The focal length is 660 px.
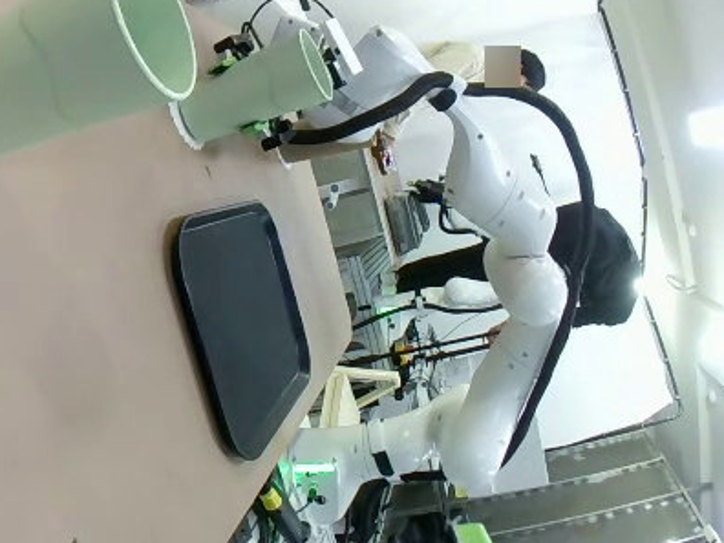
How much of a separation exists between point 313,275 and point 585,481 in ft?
10.79

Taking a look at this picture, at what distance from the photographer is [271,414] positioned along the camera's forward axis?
0.82 metres

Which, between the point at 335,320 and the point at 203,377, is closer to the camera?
the point at 203,377

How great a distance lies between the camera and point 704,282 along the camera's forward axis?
3840 millimetres

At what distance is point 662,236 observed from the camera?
14.152ft

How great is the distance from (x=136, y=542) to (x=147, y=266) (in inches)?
9.97

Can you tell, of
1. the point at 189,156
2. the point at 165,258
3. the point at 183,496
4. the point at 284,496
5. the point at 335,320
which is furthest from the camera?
the point at 335,320

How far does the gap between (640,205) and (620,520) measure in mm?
2023

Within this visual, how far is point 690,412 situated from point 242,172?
3919mm

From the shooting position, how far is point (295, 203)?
49.56 inches

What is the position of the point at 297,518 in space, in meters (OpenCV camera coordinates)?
(-0.098, 0.395, 1.011)

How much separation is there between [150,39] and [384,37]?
0.56 meters

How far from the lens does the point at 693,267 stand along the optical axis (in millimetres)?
3950

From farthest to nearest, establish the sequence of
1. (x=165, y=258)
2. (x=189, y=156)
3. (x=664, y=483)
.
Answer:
(x=664, y=483), (x=189, y=156), (x=165, y=258)

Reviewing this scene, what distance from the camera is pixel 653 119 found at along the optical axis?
4215 millimetres

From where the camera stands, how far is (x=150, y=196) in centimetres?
63.6

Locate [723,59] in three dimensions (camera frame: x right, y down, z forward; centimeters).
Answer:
(203.2, -119.4, 320.8)

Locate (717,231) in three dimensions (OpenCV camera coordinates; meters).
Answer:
(2.141, -0.272, 3.603)

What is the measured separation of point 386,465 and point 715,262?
3346mm

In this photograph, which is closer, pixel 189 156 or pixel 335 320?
pixel 189 156

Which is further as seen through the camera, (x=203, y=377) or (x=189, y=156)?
(x=189, y=156)

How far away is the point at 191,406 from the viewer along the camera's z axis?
59.8 centimetres

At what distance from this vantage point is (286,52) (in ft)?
2.30
